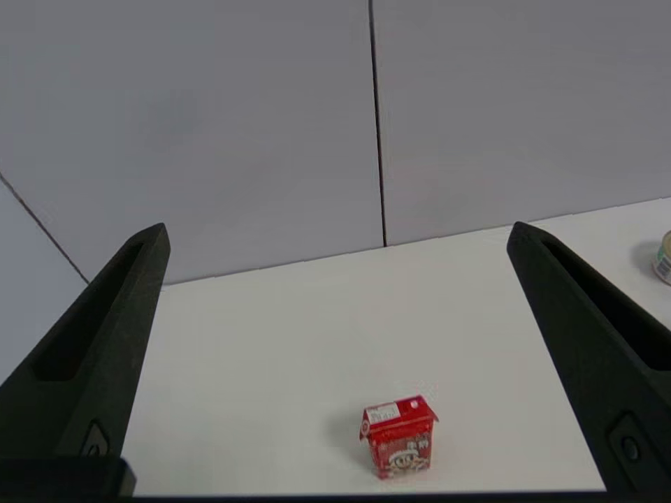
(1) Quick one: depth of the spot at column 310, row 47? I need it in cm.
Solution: 42.4
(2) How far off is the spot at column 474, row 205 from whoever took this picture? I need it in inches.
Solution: 23.1
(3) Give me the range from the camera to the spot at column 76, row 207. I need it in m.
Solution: 0.509
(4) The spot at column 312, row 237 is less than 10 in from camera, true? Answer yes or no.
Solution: no
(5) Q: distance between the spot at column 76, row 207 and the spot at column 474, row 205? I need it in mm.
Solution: 485
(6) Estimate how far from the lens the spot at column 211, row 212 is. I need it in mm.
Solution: 542
